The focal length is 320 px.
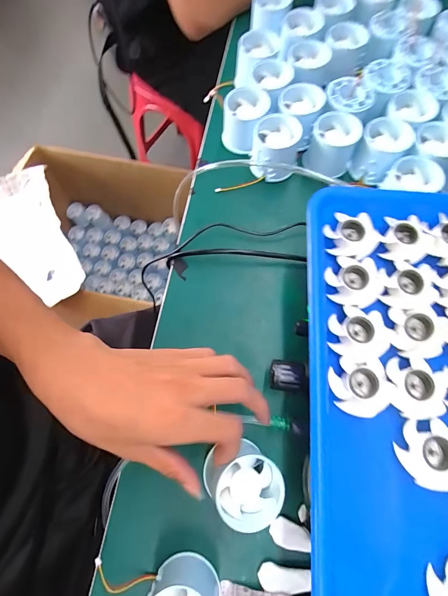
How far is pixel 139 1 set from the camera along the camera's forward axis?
1.779ft

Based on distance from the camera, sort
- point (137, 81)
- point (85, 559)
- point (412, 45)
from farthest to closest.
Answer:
1. point (137, 81)
2. point (412, 45)
3. point (85, 559)

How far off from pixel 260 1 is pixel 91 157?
1.665 ft

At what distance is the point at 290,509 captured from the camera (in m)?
0.274

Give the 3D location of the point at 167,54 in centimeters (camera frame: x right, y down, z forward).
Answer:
(-11.3, -48.9, 64.0)

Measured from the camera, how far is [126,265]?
98.2cm

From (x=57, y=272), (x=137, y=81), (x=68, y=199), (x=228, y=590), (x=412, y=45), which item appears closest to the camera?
(x=228, y=590)

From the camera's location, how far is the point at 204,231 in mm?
353

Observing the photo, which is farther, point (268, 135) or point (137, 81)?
point (137, 81)

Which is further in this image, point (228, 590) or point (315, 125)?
point (315, 125)

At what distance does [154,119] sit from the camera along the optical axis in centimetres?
95.4

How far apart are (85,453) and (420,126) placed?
1.747 feet

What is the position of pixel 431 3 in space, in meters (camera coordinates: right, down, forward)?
(0.275, -0.391, 0.423)

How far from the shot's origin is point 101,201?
0.941 metres

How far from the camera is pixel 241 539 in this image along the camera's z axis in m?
0.272

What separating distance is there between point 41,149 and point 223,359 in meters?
0.820

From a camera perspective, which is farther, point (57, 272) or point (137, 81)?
point (137, 81)

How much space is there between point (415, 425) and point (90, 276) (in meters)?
0.915

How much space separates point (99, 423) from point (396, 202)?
0.981 feet

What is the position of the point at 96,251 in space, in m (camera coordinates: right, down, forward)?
(-0.399, -0.146, 0.996)

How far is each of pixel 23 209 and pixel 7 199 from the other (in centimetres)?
4.9

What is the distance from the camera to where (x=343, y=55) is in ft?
1.339

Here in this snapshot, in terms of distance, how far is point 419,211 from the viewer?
0.289 meters
